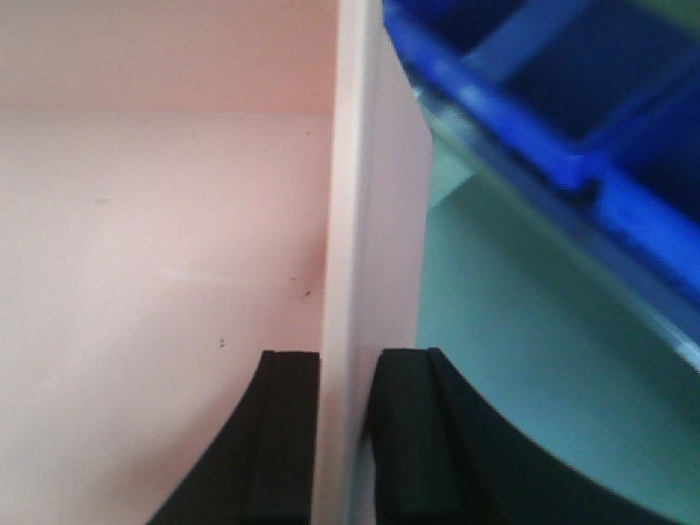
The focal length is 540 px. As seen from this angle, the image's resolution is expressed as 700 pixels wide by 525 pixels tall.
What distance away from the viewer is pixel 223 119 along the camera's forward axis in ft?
0.66

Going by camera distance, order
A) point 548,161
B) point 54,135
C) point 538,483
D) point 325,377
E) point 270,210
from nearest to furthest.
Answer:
point 538,483
point 325,377
point 270,210
point 54,135
point 548,161

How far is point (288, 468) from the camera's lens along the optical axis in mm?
73

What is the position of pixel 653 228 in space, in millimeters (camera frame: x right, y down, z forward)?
(389, -20, 700)

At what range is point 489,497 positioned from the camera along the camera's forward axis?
0.07m

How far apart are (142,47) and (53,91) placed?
0.06 meters

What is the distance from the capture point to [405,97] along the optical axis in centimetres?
13.7

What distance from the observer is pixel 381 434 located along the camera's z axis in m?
0.09

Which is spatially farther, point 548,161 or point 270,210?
point 548,161

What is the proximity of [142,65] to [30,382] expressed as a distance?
0.14 m

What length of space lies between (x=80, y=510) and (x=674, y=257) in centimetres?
73.5

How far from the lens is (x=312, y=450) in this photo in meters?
0.08

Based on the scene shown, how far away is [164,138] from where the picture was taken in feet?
0.67

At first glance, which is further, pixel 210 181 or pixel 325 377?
pixel 210 181

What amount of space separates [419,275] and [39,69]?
15.0 centimetres

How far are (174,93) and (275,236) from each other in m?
0.06

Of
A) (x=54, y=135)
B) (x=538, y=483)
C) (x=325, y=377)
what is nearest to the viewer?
(x=538, y=483)

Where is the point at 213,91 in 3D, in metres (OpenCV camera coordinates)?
(-0.045, -0.051, 0.180)

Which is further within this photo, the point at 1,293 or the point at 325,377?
the point at 1,293

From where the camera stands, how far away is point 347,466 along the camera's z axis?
3.58 inches

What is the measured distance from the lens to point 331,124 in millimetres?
194

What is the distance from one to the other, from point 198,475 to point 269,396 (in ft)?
0.06

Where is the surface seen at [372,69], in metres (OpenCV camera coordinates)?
(0.004, -0.034, 0.106)
